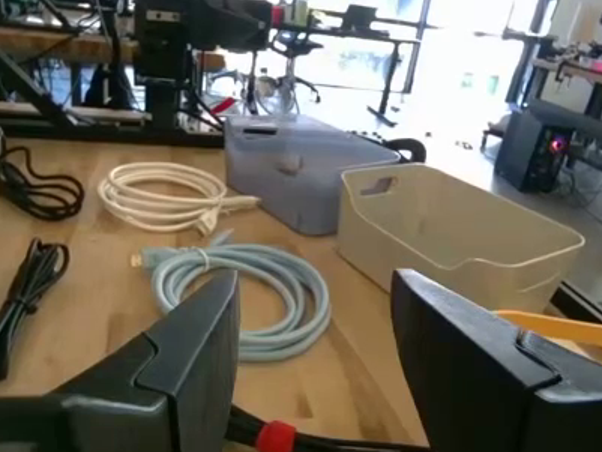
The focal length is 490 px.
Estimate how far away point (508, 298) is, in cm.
36.8
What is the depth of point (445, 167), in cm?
352.9
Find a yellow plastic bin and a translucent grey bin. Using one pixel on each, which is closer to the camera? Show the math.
Yellow plastic bin: pixel (424, 222), depth ≈ 55.3 cm
Translucent grey bin: pixel (290, 149), depth ≈ 65.5 cm
Comparison: 55.3 < 65.5
Closer to the camera: yellow plastic bin
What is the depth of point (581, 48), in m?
3.475
